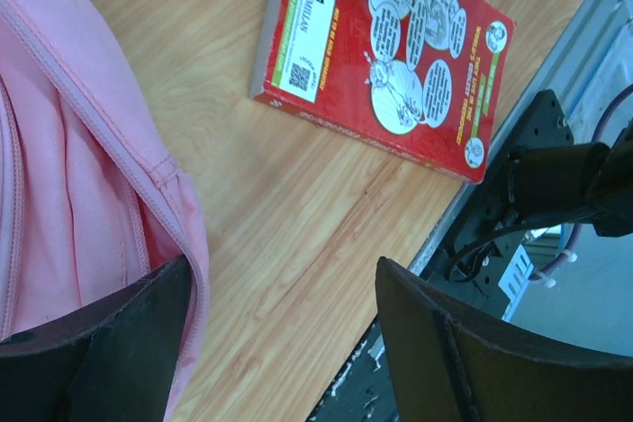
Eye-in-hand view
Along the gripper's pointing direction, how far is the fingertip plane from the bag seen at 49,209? 2.4 cm
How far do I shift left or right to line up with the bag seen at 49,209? 9.7 cm to the left
